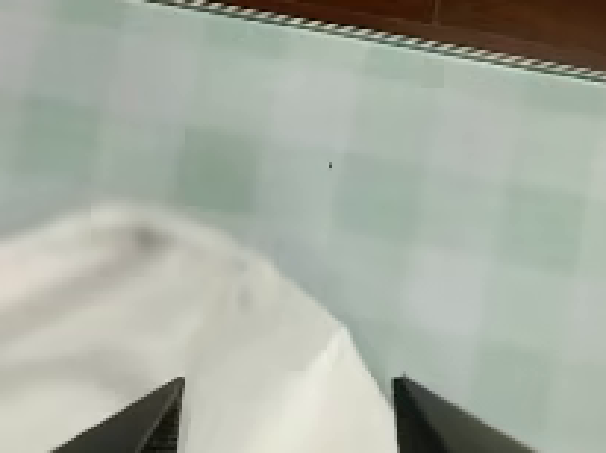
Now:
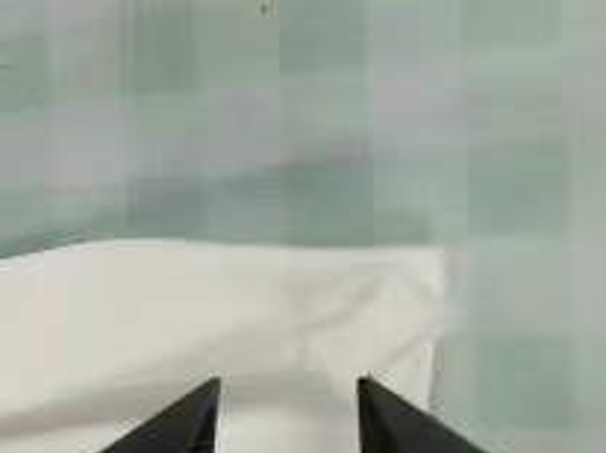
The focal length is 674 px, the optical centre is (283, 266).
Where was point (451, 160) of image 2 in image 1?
[460, 339]
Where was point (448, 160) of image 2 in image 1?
[458, 338]
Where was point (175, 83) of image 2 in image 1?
[225, 197]
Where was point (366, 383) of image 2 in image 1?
on the gripper
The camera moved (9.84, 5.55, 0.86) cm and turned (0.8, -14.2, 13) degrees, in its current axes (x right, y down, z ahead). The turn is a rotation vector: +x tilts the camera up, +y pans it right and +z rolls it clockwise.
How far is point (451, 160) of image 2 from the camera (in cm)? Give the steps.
In image 1: (460, 339)
Lens distortion: small
Without the rotation = (460, 339) rotated by (-0.8, 14.2, -13) degrees = (669, 290)
Disparity in x = 669 - 451 = 218 px
Pixels from centre = 669 - 283 = 386 px
Depth = (focal length * move right - pixels from centre * move ahead) / disparity = (674 * 9.84 - 386 * 0.86) / 218 = (6632.16 - 331.96) / 218 = 6300.2 / 218 = 28.9 cm
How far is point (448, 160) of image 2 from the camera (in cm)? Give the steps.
In image 1: (458, 338)
Lens distortion: small
Without the rotation = (458, 338) rotated by (-0.8, 14.2, -13) degrees = (667, 290)
Disparity in x = 667 - 448 = 219 px
Pixels from centre = 667 - 283 = 384 px
Depth = (focal length * move right - pixels from centre * move ahead) / disparity = (674 * 9.84 - 384 * 0.86) / 219 = (6632.16 - 330.24) / 219 = 6301.92 / 219 = 28.8 cm
